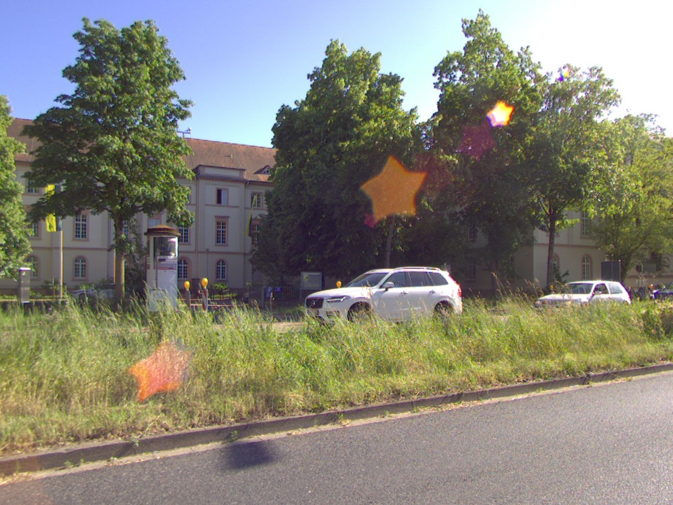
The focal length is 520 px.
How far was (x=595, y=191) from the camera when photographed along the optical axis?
33.8m

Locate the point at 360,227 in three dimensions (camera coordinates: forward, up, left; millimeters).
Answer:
(32742, 1480, -1477)

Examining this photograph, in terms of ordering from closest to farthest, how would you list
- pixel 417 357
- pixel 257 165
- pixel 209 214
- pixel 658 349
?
pixel 417 357 → pixel 658 349 → pixel 209 214 → pixel 257 165

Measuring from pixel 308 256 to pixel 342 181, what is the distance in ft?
37.1

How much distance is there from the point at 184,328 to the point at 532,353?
4975 millimetres

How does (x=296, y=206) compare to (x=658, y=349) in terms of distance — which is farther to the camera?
(x=296, y=206)

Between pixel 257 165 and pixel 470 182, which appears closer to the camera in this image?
pixel 470 182

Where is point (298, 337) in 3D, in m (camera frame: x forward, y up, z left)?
(6.87, -1.10, 0.51)

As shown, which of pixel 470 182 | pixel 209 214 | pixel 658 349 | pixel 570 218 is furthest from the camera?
pixel 209 214

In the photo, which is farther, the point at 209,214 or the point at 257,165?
the point at 257,165

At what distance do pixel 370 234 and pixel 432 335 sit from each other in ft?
77.7

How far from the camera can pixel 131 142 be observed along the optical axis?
832 inches

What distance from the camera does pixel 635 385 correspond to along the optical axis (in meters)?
7.08

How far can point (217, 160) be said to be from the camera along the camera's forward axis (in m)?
60.3

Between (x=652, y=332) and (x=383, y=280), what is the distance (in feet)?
20.7

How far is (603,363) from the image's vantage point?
8035mm

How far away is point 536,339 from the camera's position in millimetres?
7929

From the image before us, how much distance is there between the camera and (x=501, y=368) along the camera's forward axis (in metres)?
6.90

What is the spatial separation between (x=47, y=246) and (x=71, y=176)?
35.2 m

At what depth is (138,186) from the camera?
20244mm

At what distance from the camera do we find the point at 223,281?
54.2m

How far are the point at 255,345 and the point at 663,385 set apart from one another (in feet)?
18.0

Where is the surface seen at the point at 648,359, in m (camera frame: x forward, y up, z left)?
(8.66, -1.67, -5.01)
